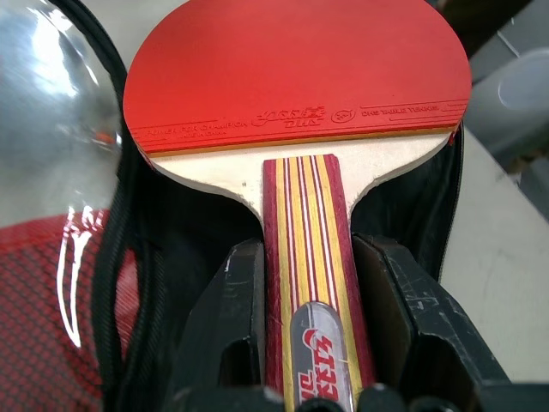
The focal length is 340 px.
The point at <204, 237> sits 14.4 centimeters from the camera.
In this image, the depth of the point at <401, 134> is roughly 11.3 centimeters.
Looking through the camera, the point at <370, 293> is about 7.9 centimeters away.
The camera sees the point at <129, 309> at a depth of 13.1 centimeters.
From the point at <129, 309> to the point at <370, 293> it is 9.6 centimeters.
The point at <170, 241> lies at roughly 14.3 centimeters from the camera.
